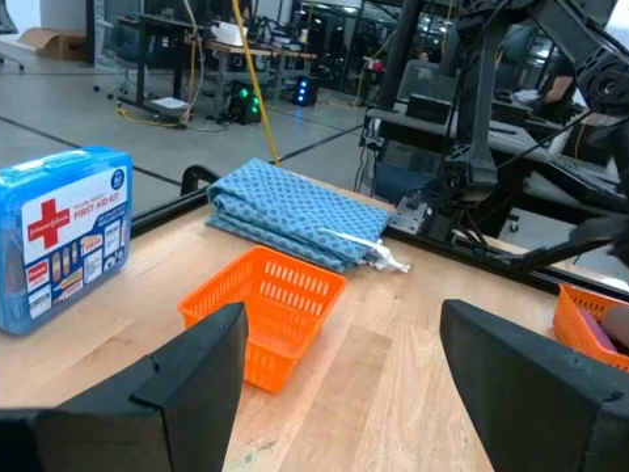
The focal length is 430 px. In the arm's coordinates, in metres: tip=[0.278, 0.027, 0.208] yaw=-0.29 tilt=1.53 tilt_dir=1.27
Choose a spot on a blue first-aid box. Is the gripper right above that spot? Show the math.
Blue first-aid box: pixel (49, 236)
Spot straight below the gripper: below the picture
Error right in the picture ≈ -0.200 m
Error up in the picture ≈ 0.229 m
Picture right, in the arm's axes = (cos(yaw), sin(yaw)) = (cos(-0.29), sin(-0.29)) = (0.958, -0.286)
Picture up, in the arm's axes = (-sin(yaw), cos(yaw)) = (0.286, 0.958)
Move = error right × picture right + error up × picture up = -0.200 × (0.958, -0.286) + 0.229 × (0.286, 0.958) = (-0.126, 0.277) m
New position = tip + move = (0.278, 0.027) + (-0.126, 0.277) = (0.152, 0.304) m
Distance to move = √((-0.126)² + 0.277²) = 0.304 m
Lined up (within 0.02 m)? 0.304 ≥ 0.02, so no
